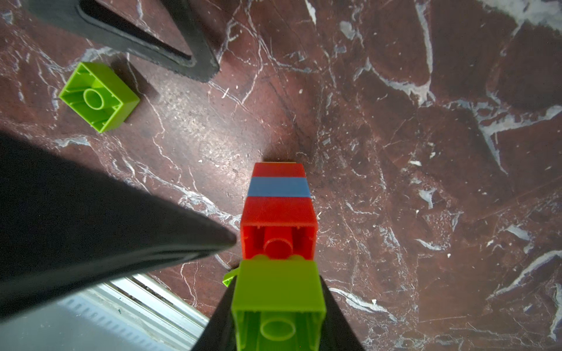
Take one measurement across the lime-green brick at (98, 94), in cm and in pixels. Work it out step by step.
Actual size ≈ 3.7 cm
Edge pixels: (80, 116), (116, 75)
Size in pixels = √((116 − 80)² + (116 − 75)²) = 55 px
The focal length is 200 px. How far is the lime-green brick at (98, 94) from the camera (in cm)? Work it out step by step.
Depth = focal length × actual size / size in pixels = 200 × 3.7 / 55 = 13.5 cm
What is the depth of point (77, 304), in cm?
26.0
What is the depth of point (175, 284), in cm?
24.7
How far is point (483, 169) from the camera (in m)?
0.177
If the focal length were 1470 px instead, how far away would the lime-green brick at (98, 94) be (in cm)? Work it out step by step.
Depth = focal length × actual size / size in pixels = 1470 × 3.7 / 55 = 98.9 cm
